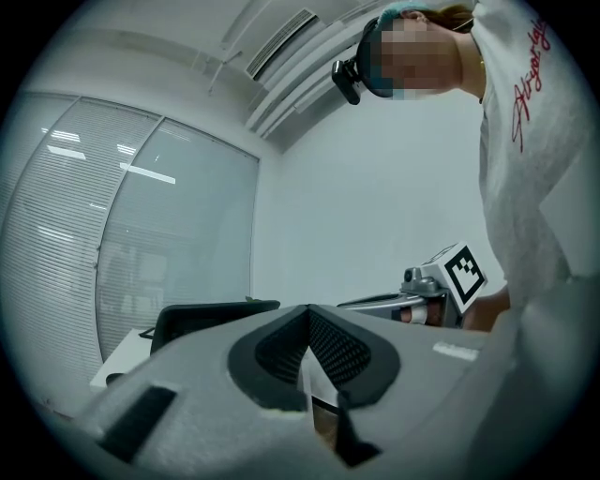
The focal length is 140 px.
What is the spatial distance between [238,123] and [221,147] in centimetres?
50.1

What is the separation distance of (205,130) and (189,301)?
1541mm

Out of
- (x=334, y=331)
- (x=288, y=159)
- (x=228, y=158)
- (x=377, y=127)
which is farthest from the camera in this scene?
(x=288, y=159)

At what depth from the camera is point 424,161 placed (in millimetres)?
616

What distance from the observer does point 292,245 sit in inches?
49.04

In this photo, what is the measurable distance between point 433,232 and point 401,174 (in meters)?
0.39

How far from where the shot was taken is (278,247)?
4.615 feet

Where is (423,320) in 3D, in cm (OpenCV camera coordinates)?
(14.2, 9.5, 12.2)

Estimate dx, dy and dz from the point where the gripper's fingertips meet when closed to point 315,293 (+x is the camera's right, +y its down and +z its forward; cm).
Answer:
(8.9, 34.1, 86.8)

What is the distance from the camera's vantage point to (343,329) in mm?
72

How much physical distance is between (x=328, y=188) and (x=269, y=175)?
2.658 ft

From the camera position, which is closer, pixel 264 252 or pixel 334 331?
pixel 334 331

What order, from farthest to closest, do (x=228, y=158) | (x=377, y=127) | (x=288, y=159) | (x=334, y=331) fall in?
1. (x=288, y=159)
2. (x=228, y=158)
3. (x=377, y=127)
4. (x=334, y=331)

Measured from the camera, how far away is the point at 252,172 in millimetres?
1404

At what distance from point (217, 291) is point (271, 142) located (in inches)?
73.20

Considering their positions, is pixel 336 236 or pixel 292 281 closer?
pixel 336 236

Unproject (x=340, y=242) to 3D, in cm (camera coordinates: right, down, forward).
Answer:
(26.0, 2.0, 92.6)

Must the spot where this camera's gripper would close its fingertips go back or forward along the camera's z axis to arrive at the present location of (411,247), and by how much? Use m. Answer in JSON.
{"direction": "forward", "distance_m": 0.518}

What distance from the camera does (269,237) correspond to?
1359mm

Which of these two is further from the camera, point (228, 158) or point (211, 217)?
point (228, 158)

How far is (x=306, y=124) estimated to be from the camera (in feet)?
4.98

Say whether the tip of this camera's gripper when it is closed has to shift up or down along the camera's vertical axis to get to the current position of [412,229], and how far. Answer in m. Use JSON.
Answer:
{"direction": "up", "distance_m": 0.107}

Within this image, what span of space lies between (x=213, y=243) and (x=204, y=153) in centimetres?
86.1

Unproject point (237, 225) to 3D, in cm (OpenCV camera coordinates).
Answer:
(-56.8, -12.3, 118.3)

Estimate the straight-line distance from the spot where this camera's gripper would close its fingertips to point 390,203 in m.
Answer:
0.85

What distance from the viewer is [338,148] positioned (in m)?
1.08

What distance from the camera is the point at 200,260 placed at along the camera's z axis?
0.91 metres
